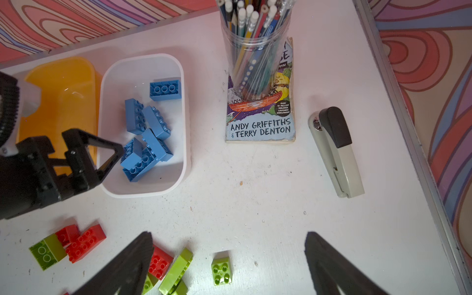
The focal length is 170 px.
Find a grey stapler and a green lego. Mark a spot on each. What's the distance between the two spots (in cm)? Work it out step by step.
Grey stapler: pixel (327, 122), depth ≈ 27.6 cm
Green lego: pixel (48, 251), depth ≈ 30.3 cm
Difference across the image ≈ 54.1 cm
Depth difference = 30.3 - 27.6 = 2.7 cm
Total distance = √(difference across the image² + depth difference²) = √(54.1² + 2.7²) = 54.2 cm
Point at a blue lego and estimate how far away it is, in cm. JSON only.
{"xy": [164, 90], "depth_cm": 35.7}
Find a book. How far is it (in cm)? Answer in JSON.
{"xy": [261, 121], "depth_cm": 31.6}
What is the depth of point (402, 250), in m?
0.281
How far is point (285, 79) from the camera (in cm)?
32.0
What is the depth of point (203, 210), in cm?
32.6
